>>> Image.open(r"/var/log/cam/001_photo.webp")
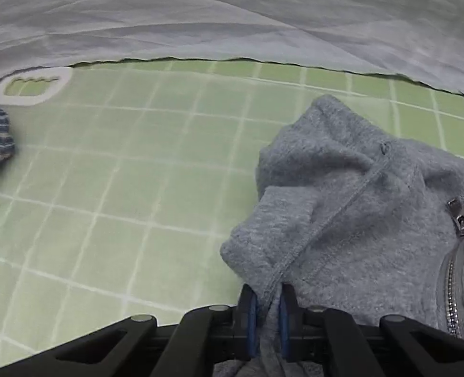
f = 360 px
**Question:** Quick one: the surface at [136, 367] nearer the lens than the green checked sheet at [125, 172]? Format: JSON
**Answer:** {"value": true}

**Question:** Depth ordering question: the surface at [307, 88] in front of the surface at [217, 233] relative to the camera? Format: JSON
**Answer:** {"value": false}

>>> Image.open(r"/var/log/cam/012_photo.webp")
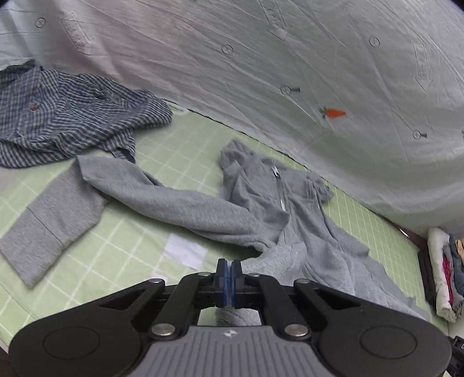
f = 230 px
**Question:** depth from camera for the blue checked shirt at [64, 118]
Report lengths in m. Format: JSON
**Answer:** {"value_m": 0.329}

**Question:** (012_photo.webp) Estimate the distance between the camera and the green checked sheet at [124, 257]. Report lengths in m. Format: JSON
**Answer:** {"value_m": 0.258}

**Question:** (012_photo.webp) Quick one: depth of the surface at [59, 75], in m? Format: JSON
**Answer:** {"value_m": 0.376}

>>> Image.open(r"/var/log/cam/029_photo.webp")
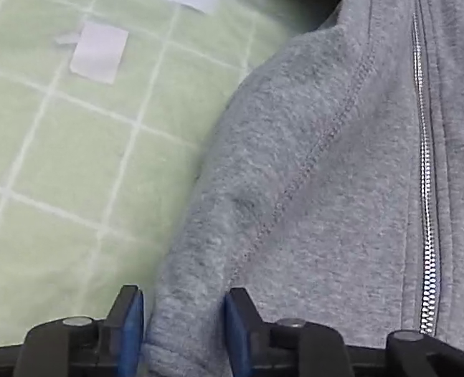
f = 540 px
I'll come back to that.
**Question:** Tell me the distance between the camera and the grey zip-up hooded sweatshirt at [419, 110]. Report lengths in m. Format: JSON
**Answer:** {"value_m": 0.256}

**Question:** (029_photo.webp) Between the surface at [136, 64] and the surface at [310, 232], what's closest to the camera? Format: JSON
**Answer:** {"value": "surface at [310, 232]"}

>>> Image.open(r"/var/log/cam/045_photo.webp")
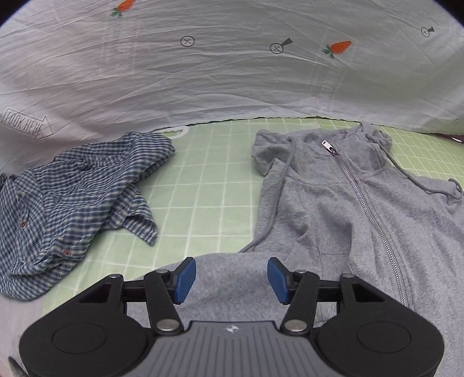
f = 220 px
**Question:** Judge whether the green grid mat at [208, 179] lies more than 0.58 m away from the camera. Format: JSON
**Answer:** {"value": false}

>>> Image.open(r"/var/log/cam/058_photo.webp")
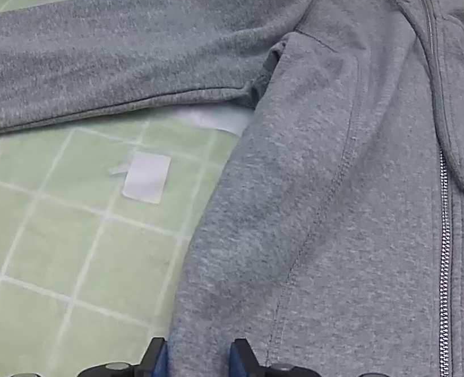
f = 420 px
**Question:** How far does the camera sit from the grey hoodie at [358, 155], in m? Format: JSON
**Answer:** {"value_m": 0.219}

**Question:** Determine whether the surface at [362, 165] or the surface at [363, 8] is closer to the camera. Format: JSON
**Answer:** {"value": "surface at [362, 165]"}

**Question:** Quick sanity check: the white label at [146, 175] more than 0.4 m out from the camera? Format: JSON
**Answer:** {"value": false}

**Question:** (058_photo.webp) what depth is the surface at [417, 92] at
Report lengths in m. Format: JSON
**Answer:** {"value_m": 0.284}

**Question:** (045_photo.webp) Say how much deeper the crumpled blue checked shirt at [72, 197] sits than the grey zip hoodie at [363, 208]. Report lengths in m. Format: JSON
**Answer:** {"value_m": 0.069}

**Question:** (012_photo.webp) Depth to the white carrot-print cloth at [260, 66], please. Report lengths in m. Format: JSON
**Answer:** {"value_m": 0.524}

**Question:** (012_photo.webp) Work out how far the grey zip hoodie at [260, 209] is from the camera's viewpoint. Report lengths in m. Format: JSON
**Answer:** {"value_m": 0.395}

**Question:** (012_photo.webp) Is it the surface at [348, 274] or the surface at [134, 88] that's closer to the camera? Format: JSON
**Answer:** {"value": "surface at [348, 274]"}

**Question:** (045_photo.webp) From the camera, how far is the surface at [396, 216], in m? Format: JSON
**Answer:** {"value_m": 0.225}

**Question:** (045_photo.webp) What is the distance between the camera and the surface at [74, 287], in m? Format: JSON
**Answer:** {"value_m": 0.222}

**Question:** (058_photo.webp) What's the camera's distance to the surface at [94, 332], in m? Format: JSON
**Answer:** {"value_m": 0.167}

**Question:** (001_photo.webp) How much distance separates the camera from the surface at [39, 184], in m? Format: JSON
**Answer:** {"value_m": 0.230}

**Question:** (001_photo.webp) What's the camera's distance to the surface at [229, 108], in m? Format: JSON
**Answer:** {"value_m": 0.258}

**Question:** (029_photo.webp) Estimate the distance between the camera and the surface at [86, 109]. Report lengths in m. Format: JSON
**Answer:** {"value_m": 0.205}

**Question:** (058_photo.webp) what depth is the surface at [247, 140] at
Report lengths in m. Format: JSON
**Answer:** {"value_m": 0.212}

